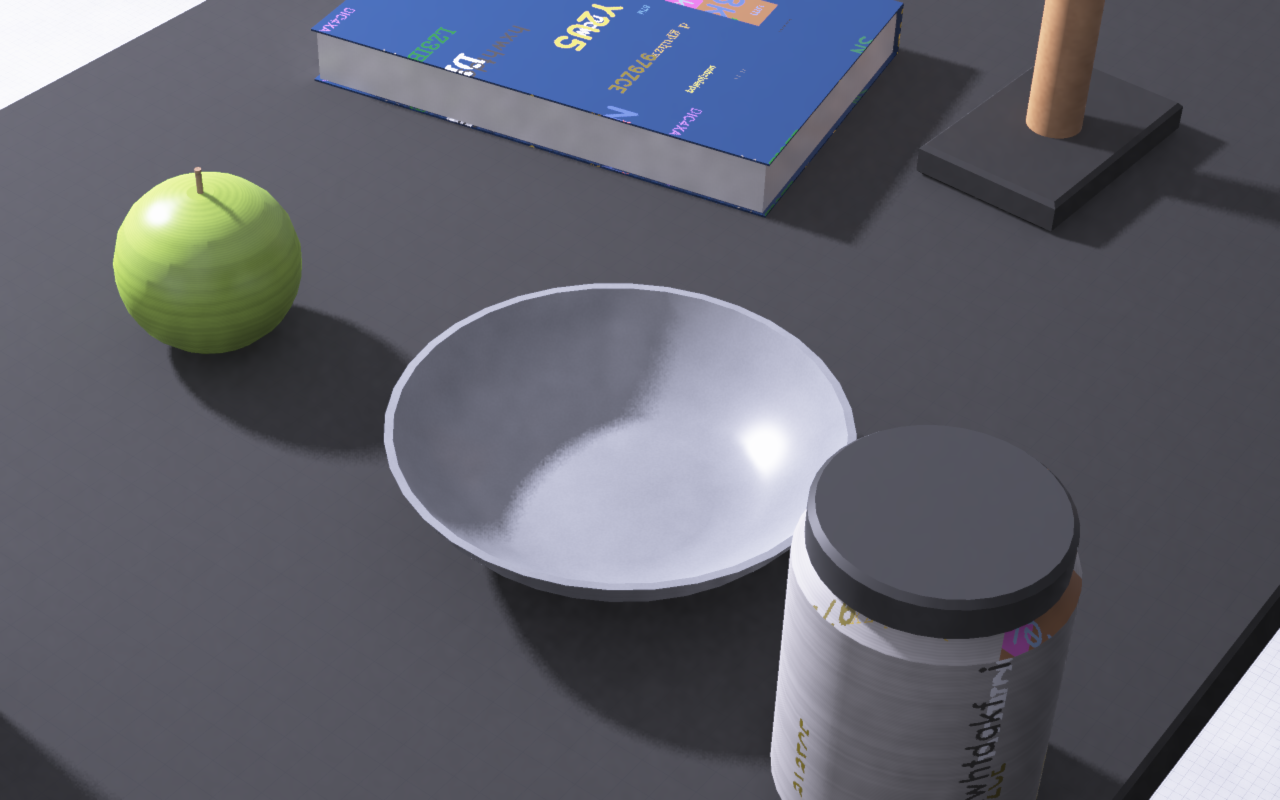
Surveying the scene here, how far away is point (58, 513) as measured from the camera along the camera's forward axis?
0.785 m

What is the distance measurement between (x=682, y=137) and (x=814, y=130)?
6.8 cm

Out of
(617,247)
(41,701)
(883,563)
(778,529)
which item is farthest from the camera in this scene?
(617,247)

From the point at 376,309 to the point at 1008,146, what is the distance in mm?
280

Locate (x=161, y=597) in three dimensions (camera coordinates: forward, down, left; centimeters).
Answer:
(75.5, 6.6, 16.1)

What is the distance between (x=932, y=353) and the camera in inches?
34.22

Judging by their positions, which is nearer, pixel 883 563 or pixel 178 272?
pixel 883 563

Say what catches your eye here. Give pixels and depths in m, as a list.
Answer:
- book (628, 79): 0.966 m

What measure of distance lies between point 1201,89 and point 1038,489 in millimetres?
445

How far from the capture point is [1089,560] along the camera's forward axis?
782 millimetres

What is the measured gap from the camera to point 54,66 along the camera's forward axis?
2258 mm

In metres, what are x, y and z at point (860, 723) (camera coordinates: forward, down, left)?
(0.635, 0.091, -0.062)

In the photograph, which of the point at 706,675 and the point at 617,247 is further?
the point at 617,247

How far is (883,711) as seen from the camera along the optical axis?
627 mm

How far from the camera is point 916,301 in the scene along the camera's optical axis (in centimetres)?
89.5

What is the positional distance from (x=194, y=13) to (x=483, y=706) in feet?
1.508

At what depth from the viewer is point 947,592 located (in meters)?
0.604

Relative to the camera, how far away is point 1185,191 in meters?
0.960
